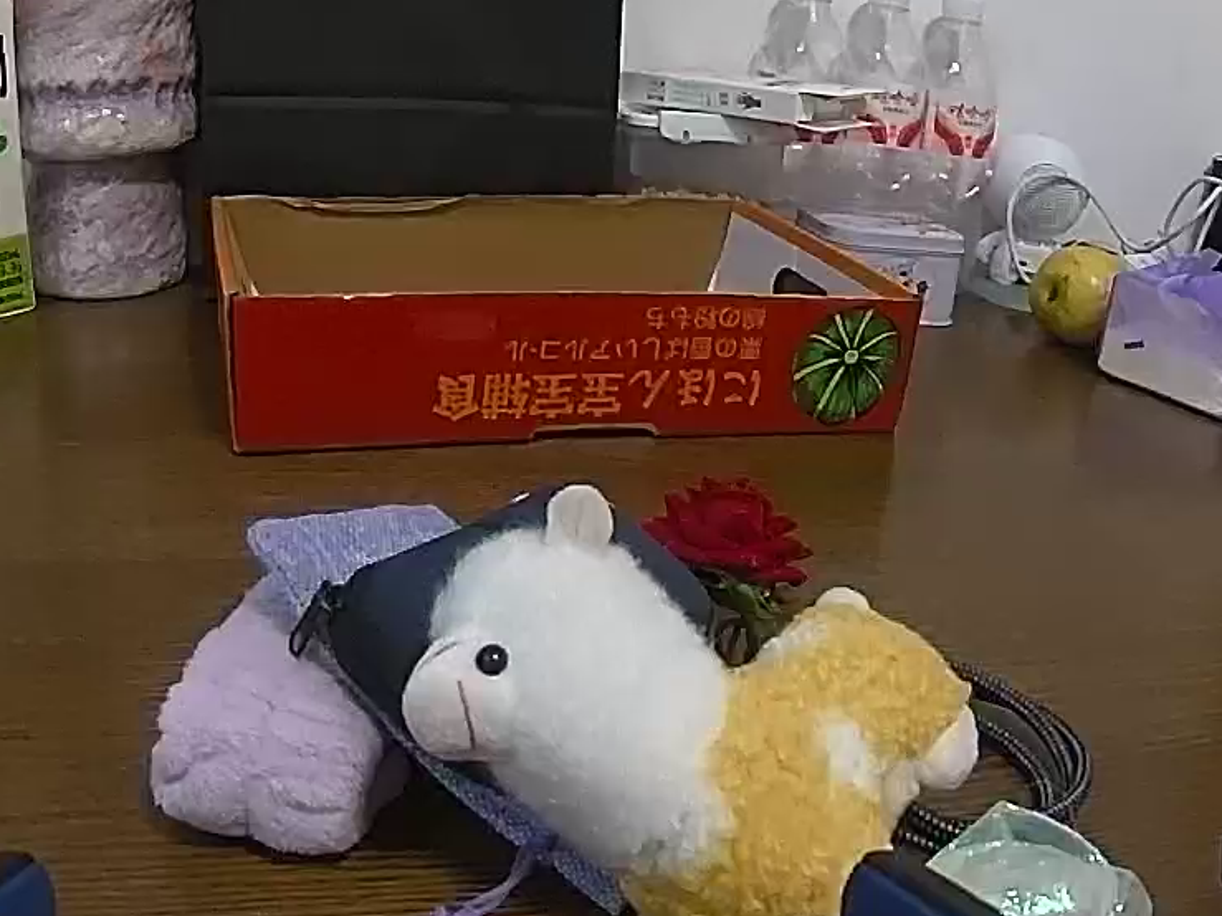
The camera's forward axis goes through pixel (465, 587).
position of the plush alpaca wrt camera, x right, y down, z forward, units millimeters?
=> [56, 46, 240]
